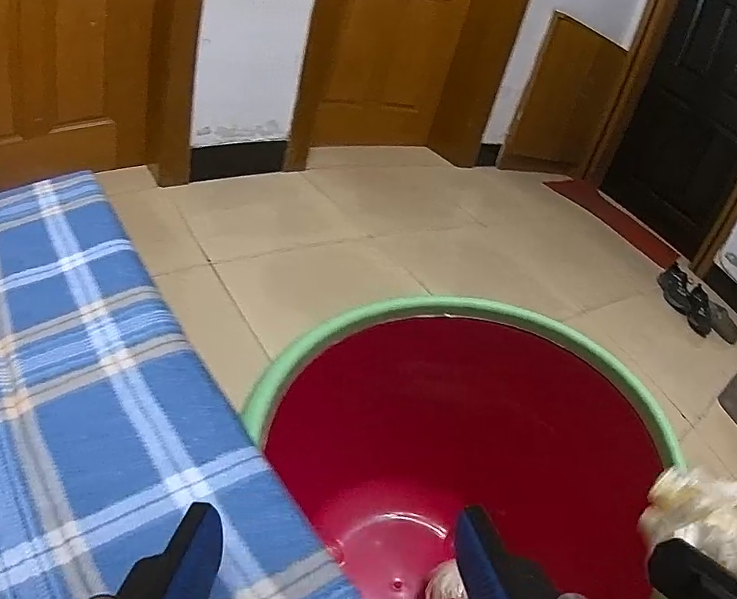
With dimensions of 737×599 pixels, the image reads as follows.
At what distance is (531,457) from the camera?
339 mm

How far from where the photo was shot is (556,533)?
31.4cm

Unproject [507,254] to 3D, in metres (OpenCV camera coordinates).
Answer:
(0.472, -0.165, 1.609)

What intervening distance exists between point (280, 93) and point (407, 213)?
23.41 inches

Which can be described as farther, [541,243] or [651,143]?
[651,143]

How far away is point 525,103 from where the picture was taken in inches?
84.65

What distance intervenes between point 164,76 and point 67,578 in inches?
58.50

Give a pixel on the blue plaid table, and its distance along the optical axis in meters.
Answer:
[20, 372], 0.164 meters

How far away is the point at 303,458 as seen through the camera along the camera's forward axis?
305 mm

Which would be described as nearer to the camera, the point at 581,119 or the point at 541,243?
the point at 541,243

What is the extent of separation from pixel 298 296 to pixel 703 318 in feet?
5.094

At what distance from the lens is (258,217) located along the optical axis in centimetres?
141.2

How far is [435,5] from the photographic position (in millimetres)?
1797

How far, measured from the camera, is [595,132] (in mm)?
2532

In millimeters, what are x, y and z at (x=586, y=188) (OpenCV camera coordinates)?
(1276, -699, 2612)

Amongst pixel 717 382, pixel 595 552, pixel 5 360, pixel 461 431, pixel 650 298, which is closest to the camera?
pixel 5 360

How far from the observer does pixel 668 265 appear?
2098 millimetres

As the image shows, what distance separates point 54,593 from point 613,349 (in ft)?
4.865
